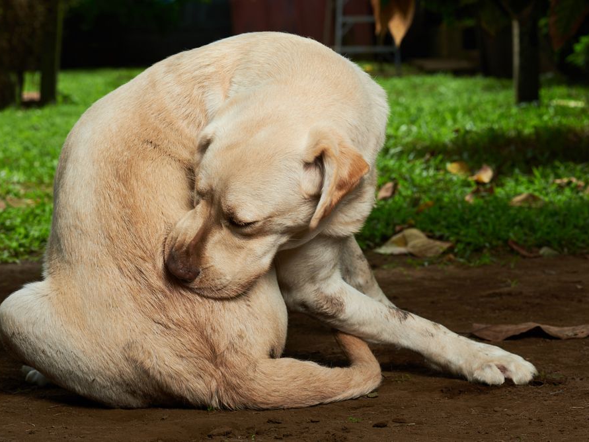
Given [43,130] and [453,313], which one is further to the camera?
[43,130]

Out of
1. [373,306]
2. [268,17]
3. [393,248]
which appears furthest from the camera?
[268,17]

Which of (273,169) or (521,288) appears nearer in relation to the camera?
(273,169)

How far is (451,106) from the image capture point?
9.82 meters

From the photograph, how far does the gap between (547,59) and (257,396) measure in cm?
1330

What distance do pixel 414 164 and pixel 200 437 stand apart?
4833 millimetres

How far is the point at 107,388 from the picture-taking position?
9.62 ft

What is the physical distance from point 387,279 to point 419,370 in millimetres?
1401

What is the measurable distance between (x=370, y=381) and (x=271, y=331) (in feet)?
1.40

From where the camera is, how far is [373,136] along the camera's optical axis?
320cm

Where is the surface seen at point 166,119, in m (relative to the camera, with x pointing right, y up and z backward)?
(-0.48, 0.38, -3.08)

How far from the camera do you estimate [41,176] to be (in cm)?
721

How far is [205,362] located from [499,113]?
6924mm

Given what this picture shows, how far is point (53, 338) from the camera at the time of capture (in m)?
2.90

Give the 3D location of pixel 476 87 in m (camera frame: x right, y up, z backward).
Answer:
(2.68, 1.96, -12.16)

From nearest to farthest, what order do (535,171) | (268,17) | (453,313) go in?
(453,313) → (535,171) → (268,17)

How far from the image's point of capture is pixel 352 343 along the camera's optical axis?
3.23 metres

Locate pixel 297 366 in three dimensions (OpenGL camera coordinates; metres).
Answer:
(0.01, -0.52, -2.93)

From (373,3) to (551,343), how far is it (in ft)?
5.83

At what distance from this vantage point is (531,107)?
9.41 metres

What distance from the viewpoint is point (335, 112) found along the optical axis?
3.02 metres

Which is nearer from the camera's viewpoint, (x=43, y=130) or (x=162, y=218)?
(x=162, y=218)

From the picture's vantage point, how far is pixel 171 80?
3.14 m
